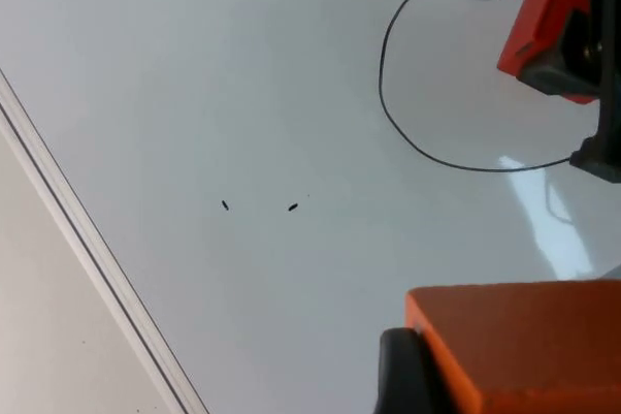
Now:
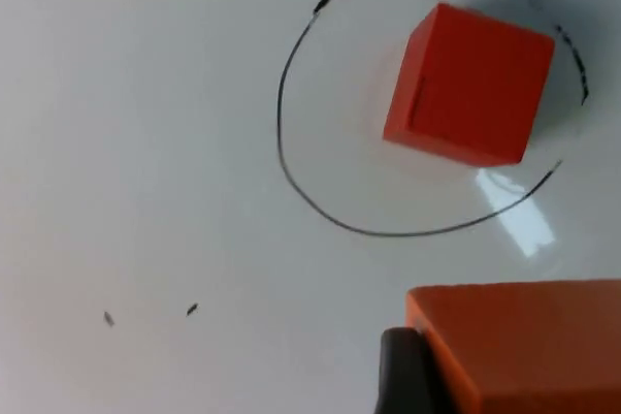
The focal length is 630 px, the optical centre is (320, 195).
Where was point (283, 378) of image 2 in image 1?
[357, 273]
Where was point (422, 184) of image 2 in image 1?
[492, 127]
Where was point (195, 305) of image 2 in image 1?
[295, 204]
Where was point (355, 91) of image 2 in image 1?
[445, 44]
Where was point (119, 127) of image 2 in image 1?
[251, 54]
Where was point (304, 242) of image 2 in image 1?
[388, 164]
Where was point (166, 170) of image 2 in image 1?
[284, 93]
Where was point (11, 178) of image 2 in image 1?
[163, 85]
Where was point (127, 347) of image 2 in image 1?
[236, 231]
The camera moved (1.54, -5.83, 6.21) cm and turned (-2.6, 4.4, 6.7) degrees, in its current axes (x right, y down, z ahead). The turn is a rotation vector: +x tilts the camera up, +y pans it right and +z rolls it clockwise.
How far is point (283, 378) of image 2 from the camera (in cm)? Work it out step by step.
Same point in image 1: (357, 273)
Lens distortion: small
With the camera's turn undone = (357, 273) rotated by (2.6, -4.4, -6.7) degrees = (316, 242)
Shift in y = 242 - 378 = -136 px
Pixels from centre = 242 - 195 = 47 px
Depth = (focal length * move down - pixels from centre * move ahead) / shift = (630 * (-5.83) - 47 * 6.21) / (-136) = (-3672.9 - 291.87) / (-136) = -3964.77 / (-136) = 29.2 cm
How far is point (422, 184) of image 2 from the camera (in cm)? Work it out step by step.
Same point in image 1: (492, 127)
Lens distortion: small
With the camera's turn undone = (492, 127) rotated by (2.6, -4.4, -6.7) degrees = (431, 83)
Shift in y = 83 - 184 = -101 px
Pixels from centre = 83 - 195 = -112 px
Depth = (focal length * move down - pixels from centre * move ahead) / shift = (630 * (-5.83) - (-112) * 6.21) / (-101) = (-3672.9 - (-695.52)) / (-101) = -2977.38 / (-101) = 29.5 cm
